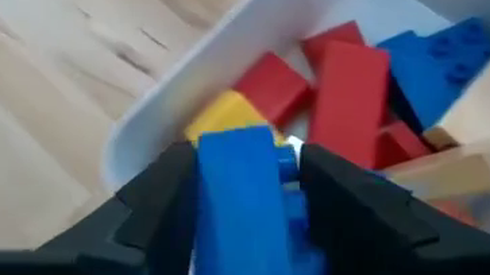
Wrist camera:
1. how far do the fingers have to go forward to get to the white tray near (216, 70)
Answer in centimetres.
10.5 centimetres
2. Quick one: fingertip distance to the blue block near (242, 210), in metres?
0.021 metres
